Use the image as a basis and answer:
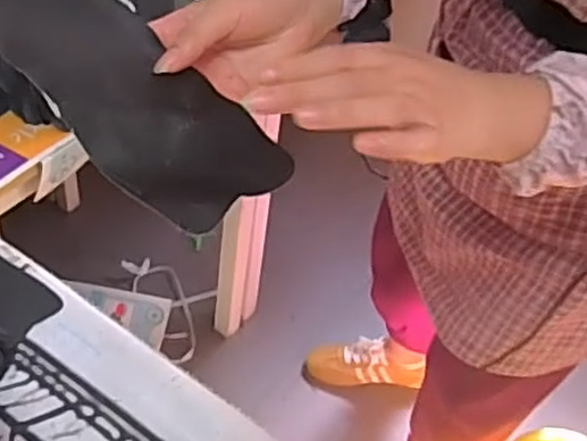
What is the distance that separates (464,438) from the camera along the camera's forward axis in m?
1.041

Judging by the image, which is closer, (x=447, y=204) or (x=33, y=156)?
(x=33, y=156)

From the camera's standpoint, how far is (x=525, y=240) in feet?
2.780

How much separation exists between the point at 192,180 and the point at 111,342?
0.702 feet

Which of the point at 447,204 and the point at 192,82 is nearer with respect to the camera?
the point at 192,82

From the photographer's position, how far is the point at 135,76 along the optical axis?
447 millimetres

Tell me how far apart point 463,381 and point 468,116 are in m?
0.585

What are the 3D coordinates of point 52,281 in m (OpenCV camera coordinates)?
(-0.212, 0.054, 0.623)

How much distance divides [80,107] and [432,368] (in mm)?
718

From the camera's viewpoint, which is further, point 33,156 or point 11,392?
point 33,156

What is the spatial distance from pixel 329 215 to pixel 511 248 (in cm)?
86.3

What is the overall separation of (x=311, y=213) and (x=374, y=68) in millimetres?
1297

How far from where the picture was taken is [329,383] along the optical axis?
1528mm

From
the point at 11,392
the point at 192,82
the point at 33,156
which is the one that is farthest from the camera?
the point at 33,156

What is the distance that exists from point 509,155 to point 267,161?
15.0 centimetres

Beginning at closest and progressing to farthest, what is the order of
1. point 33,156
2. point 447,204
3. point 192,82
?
point 192,82 → point 33,156 → point 447,204

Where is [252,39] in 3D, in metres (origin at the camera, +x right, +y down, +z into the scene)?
(-0.029, -0.117, 0.484)

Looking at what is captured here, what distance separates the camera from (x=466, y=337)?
0.957 metres

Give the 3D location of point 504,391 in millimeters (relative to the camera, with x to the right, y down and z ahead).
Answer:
(249, 212, 990)

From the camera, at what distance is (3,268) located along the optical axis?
619 millimetres

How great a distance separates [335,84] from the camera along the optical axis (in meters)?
0.409

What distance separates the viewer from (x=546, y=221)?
0.822 meters

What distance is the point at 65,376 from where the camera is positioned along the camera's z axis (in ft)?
1.812
